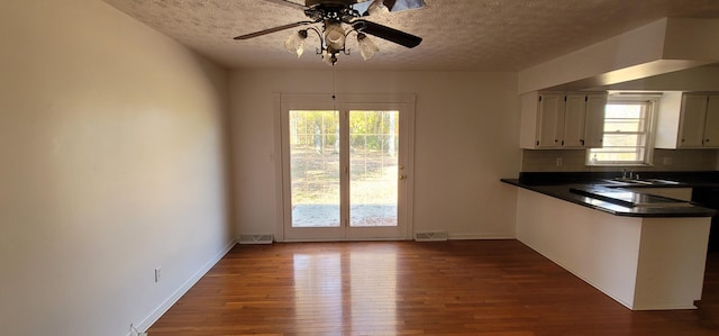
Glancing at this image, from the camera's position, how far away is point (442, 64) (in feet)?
12.2

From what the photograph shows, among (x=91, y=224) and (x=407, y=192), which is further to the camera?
(x=407, y=192)

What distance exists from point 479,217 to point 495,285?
1.51 metres

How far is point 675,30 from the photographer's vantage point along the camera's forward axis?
7.25 feet

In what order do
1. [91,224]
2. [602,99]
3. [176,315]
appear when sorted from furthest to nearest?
[602,99], [176,315], [91,224]

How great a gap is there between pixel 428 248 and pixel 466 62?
7.76 ft

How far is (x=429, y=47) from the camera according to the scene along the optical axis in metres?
3.00

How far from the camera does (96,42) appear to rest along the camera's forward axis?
1.88 m

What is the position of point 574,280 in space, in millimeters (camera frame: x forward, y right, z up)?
(3111, 2190, -1144)

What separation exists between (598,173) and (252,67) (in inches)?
191

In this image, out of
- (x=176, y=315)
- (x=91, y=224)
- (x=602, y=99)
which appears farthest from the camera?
(x=602, y=99)

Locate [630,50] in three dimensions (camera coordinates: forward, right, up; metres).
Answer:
(2.47, 2.20, 0.96)

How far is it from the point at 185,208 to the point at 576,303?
3669 mm

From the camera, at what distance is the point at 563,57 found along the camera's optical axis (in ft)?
10.7

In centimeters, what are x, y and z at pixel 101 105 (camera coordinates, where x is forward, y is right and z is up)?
(193, -163, 40)

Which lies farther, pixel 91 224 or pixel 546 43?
pixel 546 43

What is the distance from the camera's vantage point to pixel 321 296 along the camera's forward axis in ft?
9.15

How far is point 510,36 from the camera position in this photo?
268 cm

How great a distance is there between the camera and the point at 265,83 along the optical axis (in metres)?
4.03

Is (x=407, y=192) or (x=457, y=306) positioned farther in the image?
(x=407, y=192)

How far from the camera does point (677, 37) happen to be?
7.27 feet

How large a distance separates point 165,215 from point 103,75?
120 centimetres

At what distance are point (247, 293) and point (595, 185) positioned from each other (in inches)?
160
